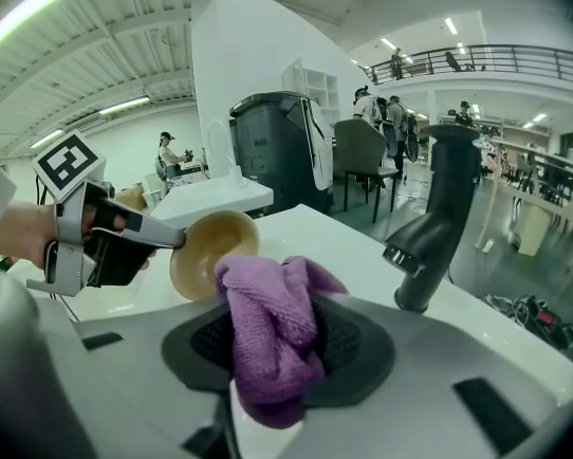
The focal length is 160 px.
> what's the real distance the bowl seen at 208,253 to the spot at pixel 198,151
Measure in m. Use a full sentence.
The actual distance between the bowl seen at 208,253 and the spot at pixel 198,151 is close to 4.22 m.
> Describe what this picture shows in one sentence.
A wide-angle view from a gripper in a large, bright indoor space shows a purple cloth up close, a tan bowl by a second hand-held gripper, a black faucet-like fixture on a white surface, and people in the background.
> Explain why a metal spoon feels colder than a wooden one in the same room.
Metal conducts heat away from your hand faster than wood does.
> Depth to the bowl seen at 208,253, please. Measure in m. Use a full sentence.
Along the camera's viewing axis, the bowl seen at 208,253 is 0.20 m out.
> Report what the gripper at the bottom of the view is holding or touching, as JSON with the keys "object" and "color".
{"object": "cloth", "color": "purple"}
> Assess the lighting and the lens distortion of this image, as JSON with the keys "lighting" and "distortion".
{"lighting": "bright indoor lighting", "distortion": "strong wide-angle curvature"}
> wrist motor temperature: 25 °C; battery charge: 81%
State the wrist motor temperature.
25 °C
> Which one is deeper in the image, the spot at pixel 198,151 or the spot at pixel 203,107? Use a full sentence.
Of the two, the spot at pixel 203,107 and the spot at pixel 198,151, the farther is the spot at pixel 198,151.
